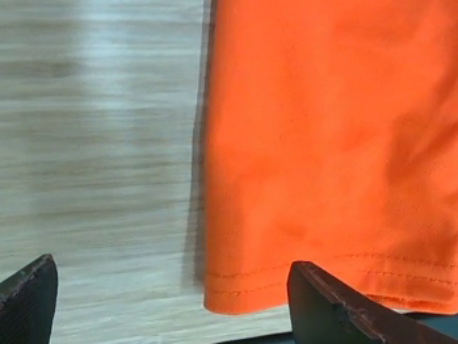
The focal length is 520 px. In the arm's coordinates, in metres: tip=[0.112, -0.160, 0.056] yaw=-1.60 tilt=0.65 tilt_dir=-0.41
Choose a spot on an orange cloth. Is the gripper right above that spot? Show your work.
Orange cloth: at (406, 109)
Where the gripper would land: (141, 224)
Gap right in the picture ~ 0.102 m
Gap up in the picture ~ 0.042 m
Picture right, in the arm's axes = (cos(yaw), sin(yaw)) = (cos(-1.60), sin(-1.60)) = (-0.029, -1.000)
Picture up, in the arm's axes = (-sin(yaw), cos(yaw)) = (1.000, -0.029)
Move = gap right * picture right + gap up * picture up = 0.102 * (-0.029, -1.000) + 0.042 * (1.000, -0.029) = (0.039, -0.103) m
Goal = tip + move = (0.112, -0.160) + (0.039, -0.103) = (0.151, -0.263) m
Distance to move = sqrt(0.039**2 + (-0.103)**2) = 0.110 m
Lined up (within 0.02 m)? 0.110 >= 0.02, so no
